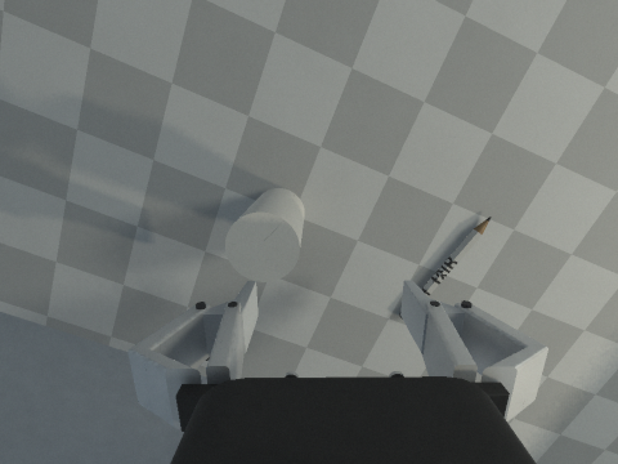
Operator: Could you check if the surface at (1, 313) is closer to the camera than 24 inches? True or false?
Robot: false
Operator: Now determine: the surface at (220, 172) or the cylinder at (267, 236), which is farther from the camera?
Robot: the surface at (220, 172)
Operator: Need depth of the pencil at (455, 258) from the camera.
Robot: 8.0 inches
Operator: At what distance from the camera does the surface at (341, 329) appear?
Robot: 9.1 inches
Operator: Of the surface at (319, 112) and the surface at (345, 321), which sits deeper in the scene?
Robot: the surface at (345, 321)
